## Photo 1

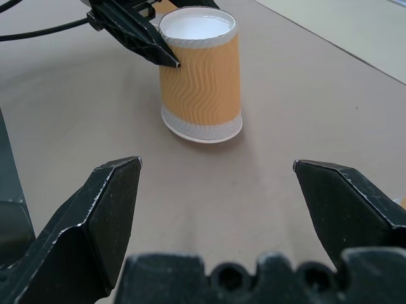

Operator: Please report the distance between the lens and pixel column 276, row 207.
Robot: ~182 mm.
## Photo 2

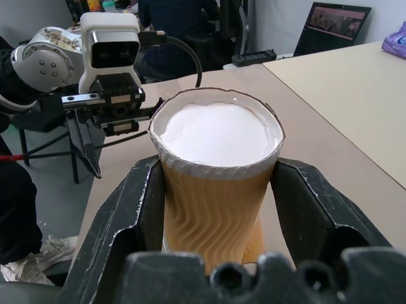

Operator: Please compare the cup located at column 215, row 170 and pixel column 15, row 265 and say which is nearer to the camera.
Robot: The cup located at column 215, row 170.
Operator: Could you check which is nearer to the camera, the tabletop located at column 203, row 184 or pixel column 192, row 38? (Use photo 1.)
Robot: Pixel column 192, row 38.
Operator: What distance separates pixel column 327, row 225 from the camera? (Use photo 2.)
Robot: ~61 mm.
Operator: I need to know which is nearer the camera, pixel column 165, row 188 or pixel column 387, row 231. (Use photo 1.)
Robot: Pixel column 387, row 231.
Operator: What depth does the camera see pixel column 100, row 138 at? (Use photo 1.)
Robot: ~218 mm.
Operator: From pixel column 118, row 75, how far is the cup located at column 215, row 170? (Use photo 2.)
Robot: ~195 mm.
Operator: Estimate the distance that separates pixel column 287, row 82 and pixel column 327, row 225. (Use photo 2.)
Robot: ~569 mm.
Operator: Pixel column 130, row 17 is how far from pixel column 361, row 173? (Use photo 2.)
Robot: ~321 mm.
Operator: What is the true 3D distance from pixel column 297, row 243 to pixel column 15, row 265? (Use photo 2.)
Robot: ~1085 mm.
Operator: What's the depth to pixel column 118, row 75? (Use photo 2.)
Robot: ~237 mm.
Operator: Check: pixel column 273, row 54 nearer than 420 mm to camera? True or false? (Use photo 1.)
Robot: True.
